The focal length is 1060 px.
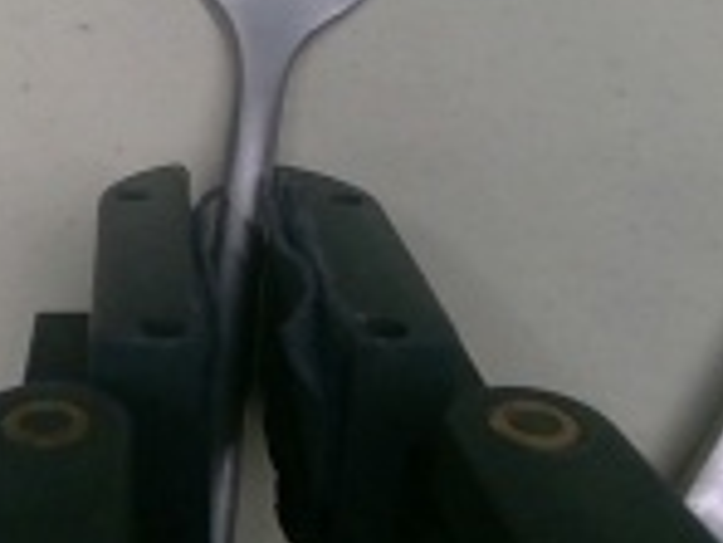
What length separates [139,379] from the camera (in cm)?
7.5

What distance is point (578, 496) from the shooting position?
0.069 metres

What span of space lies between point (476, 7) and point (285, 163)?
0.088 ft

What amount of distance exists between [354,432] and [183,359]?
13 mm

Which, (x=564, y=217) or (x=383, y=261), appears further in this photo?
(x=564, y=217)

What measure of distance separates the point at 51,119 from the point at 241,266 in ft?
0.096

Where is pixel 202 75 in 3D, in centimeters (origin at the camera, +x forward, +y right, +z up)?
(11.2, -1.7, 2.1)

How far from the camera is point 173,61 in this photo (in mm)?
111

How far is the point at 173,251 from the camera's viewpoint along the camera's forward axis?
8.6 centimetres

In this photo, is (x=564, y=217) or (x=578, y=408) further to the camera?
(x=564, y=217)

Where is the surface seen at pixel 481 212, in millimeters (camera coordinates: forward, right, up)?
(116, 12, 6)

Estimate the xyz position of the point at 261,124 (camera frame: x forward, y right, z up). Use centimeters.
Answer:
(11.2, -1.1, 1.6)

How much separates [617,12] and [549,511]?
0.226 ft

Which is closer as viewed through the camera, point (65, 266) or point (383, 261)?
point (383, 261)

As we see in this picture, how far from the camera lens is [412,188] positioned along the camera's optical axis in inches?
4.53

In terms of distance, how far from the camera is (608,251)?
118 mm

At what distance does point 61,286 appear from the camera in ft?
0.355

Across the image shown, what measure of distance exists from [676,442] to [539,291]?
21mm

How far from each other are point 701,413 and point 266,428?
4.9 cm

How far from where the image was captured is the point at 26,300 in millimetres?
108

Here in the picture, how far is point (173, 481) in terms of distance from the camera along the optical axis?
77 millimetres
